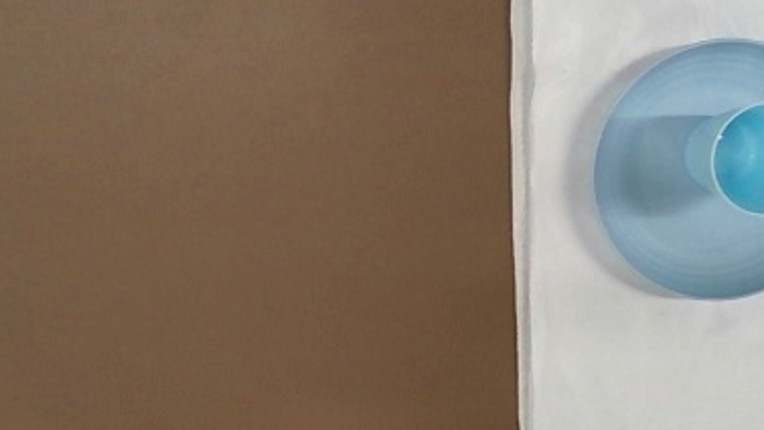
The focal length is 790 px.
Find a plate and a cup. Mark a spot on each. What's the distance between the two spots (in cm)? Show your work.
Plate: at (681, 238), depth ≈ 61.1 cm
Cup: at (758, 157), depth ≈ 57.6 cm
Difference across the image ≈ 7.5 cm
Depth difference = 61.1 - 57.6 = 3.5 cm
Total distance = √(difference across the image² + depth difference²) = √(7.5² + 3.5²) = 8.3 cm
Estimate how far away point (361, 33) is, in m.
0.600
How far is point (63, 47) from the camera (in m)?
0.609
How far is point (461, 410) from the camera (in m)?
0.649
